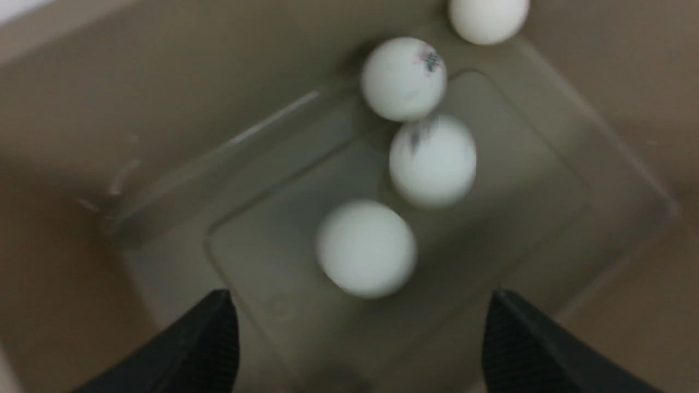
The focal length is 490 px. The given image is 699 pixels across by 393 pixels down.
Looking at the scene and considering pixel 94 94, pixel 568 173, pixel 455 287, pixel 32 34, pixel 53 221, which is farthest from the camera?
pixel 568 173

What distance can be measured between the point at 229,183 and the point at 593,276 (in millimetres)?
183

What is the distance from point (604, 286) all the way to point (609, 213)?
4.0cm

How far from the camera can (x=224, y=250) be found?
0.23 m

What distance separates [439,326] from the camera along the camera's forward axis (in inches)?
8.83

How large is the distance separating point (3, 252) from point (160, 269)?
0.07 metres

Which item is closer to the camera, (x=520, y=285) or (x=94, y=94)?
(x=94, y=94)

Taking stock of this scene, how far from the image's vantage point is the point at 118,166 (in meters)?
0.21

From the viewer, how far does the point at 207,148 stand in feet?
0.78

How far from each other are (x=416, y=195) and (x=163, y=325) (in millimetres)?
126

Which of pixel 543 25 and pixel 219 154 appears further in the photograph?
pixel 543 25

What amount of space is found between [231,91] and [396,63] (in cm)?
7.6

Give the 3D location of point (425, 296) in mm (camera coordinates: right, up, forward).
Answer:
(34, -43, 229)

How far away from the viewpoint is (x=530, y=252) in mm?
242

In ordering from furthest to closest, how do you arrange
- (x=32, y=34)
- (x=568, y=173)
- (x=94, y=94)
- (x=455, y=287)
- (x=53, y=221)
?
(x=568, y=173) > (x=455, y=287) > (x=53, y=221) > (x=94, y=94) > (x=32, y=34)

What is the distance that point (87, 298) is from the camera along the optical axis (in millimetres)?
183

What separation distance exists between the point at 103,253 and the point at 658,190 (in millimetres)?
274

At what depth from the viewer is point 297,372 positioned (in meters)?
0.21

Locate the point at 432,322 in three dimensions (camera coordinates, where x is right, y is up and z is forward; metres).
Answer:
(0.037, -0.054, 0.225)

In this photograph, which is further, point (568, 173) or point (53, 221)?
point (568, 173)

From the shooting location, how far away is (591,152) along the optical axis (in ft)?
0.88

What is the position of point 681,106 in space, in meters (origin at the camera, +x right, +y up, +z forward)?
(0.151, 0.044, 0.227)

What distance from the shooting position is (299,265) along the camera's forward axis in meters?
0.23
